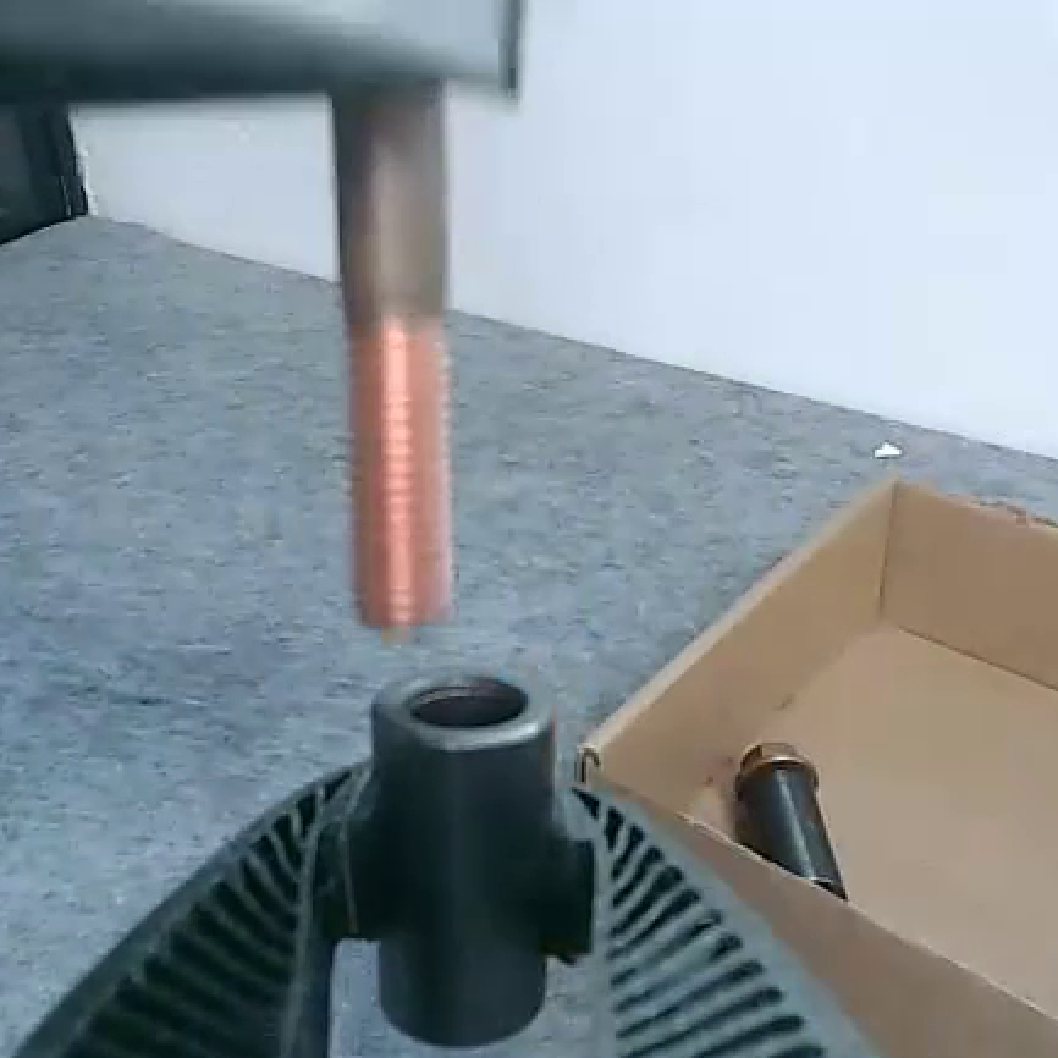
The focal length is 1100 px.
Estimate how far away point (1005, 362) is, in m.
0.43
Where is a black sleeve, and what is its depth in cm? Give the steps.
Location: (455, 856)
Opposite edges: (470, 675), (470, 1047)
Size in the image = 1047 - 675 = 372 px
Actual size: about 3.8 cm
Distance from the camera = focal length * actual size / size in the image = 1100 * 3.8 / 372 = 11.2 cm
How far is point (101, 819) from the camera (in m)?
0.29
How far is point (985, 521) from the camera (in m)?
0.31
